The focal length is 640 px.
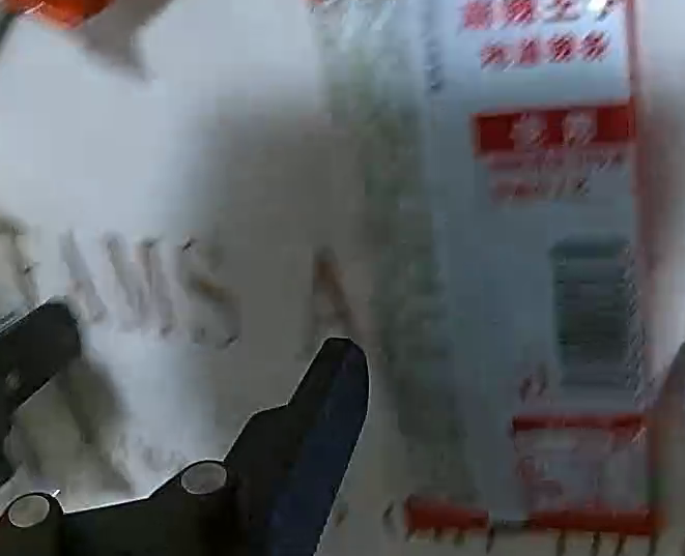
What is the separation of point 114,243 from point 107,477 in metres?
0.106

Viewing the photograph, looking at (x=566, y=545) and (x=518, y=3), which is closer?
(x=518, y=3)

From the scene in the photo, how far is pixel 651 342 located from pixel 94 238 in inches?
5.98

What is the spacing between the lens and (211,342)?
0.567 ft

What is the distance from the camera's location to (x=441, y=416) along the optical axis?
5.84 inches

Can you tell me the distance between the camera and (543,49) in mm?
107

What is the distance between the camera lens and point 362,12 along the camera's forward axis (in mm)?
120

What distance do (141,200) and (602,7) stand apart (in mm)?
124

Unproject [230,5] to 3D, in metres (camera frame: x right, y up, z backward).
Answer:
(-0.028, 0.059, -0.133)

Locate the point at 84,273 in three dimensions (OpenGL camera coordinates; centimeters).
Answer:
(-8.2, -0.1, -18.9)

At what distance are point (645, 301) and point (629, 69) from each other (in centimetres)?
4.6

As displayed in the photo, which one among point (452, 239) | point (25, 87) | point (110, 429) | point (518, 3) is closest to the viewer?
point (518, 3)

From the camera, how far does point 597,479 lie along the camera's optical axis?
0.137 metres

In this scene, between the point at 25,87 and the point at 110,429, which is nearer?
the point at 25,87

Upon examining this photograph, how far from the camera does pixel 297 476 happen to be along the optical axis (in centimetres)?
8.7

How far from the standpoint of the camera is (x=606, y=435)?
0.132 m

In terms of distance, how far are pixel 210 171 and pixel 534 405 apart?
92 mm

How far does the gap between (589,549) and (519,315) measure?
0.231 ft

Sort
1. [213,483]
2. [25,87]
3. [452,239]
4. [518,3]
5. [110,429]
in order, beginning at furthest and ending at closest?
[110,429] → [25,87] → [452,239] → [518,3] → [213,483]

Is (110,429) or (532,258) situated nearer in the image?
(532,258)

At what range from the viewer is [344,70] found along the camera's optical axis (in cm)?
12.6

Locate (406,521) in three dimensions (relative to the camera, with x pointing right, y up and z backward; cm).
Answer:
(1.4, -6.8, -16.8)

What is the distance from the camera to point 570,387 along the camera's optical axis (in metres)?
0.131
